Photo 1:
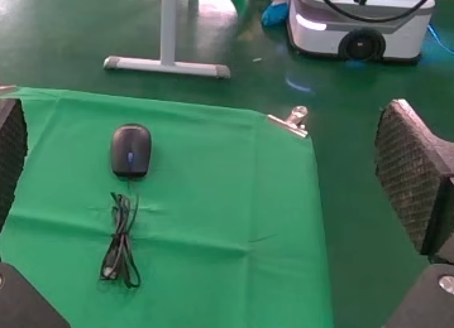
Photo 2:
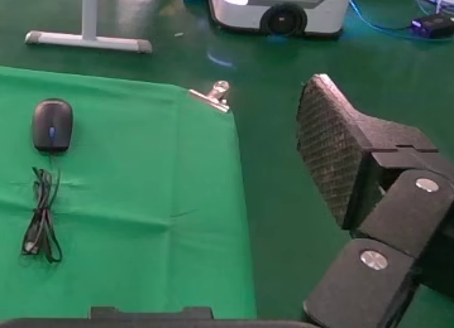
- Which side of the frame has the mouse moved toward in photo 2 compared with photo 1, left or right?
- left
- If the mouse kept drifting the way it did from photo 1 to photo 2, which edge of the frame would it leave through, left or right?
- left
